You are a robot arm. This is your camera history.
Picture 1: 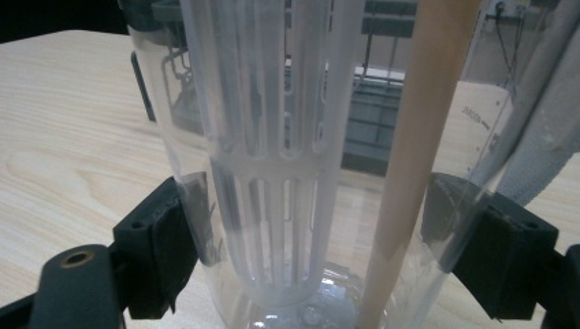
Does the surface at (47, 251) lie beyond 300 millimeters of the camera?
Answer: no
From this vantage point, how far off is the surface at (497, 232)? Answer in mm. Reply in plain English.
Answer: 69 millimeters from the camera.
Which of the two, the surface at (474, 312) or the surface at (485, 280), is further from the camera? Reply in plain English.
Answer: Probably the surface at (474, 312).
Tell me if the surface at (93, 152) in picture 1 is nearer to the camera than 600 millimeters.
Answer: yes
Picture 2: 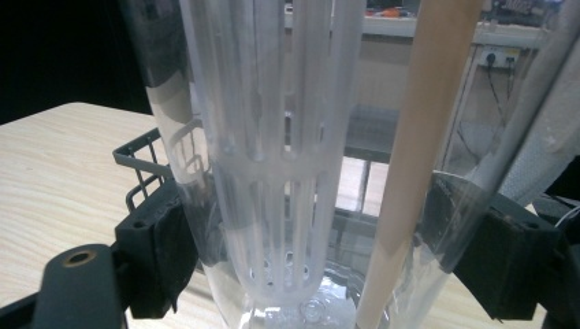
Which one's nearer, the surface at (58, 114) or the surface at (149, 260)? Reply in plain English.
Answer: That's the surface at (149, 260).
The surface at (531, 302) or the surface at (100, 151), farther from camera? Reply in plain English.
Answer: That's the surface at (100, 151).
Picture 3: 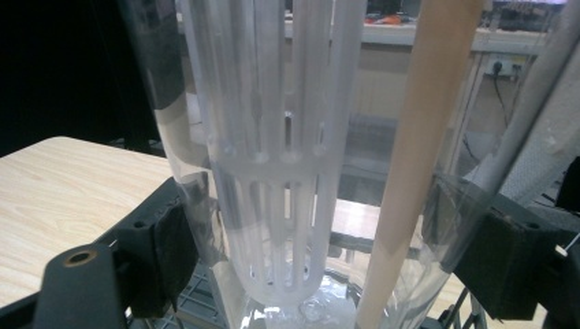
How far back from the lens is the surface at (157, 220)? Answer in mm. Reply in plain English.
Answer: Estimated at 67 millimeters.
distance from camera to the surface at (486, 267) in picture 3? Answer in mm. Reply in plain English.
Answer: 73 millimeters or so.
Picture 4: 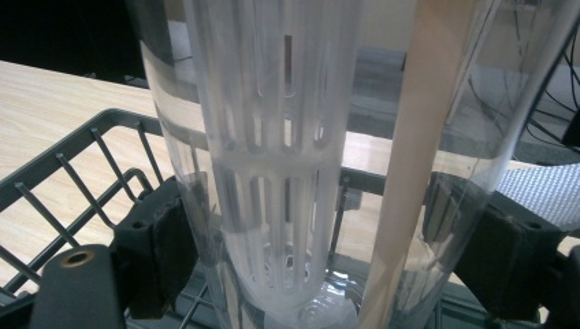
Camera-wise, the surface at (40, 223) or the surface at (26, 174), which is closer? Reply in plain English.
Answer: Pretty sure it's the surface at (26, 174).
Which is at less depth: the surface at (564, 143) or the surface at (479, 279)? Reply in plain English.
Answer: Pretty sure it's the surface at (479, 279).
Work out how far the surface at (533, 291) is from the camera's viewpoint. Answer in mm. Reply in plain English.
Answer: Roughly 68 millimeters.
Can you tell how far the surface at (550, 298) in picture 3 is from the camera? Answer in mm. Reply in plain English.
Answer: Approximately 64 millimeters.
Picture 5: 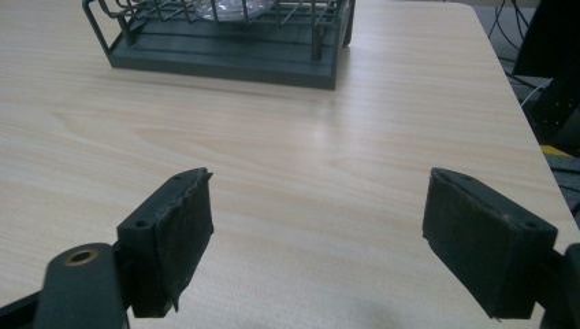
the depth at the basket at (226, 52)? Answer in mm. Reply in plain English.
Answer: 274 millimeters.
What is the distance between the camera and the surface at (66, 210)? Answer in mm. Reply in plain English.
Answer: That's 173 millimeters.
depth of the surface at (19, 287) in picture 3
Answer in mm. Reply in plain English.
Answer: It's about 286 millimeters away.
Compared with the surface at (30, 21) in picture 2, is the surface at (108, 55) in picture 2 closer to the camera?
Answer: no
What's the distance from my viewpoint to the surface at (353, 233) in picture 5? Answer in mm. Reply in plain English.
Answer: Close to 155 millimeters.
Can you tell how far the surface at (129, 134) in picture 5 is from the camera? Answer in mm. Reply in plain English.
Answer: Looks like 223 millimeters.
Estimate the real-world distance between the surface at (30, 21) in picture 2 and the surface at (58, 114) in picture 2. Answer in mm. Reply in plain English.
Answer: It's about 767 millimeters.
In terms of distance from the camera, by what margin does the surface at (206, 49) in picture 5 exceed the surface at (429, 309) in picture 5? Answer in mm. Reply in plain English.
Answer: by 151 millimeters
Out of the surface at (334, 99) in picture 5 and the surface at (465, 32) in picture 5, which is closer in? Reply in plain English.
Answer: The surface at (334, 99) in picture 5, I think.
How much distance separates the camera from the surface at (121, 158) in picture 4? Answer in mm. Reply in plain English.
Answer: Somewhere near 283 millimeters.
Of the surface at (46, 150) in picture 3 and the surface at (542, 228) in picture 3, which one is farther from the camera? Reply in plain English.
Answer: Looks like the surface at (46, 150) in picture 3.
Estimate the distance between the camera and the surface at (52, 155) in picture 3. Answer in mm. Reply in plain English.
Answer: Looks like 502 millimeters.
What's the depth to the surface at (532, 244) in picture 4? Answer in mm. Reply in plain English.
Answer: Its depth is about 64 millimeters.
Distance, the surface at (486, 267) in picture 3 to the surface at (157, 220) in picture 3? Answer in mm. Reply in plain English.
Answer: That's roughly 80 millimeters.
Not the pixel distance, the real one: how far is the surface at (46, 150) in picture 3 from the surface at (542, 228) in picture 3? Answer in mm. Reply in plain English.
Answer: It comes to 665 millimeters.
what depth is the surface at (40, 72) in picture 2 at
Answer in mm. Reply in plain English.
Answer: Roughly 1070 millimeters from the viewpoint.
